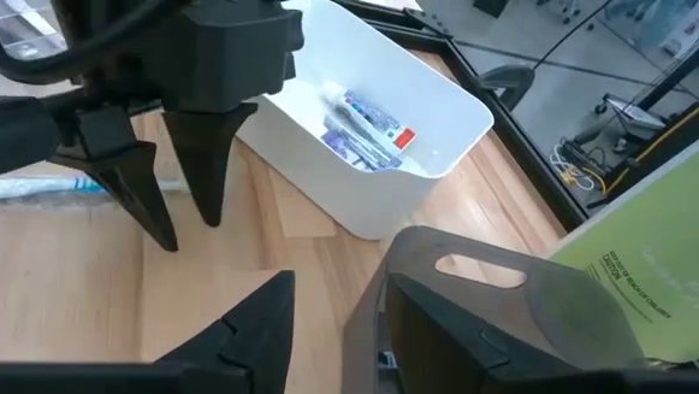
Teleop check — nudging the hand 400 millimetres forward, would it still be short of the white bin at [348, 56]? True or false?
false

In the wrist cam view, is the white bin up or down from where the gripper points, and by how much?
70 millimetres up

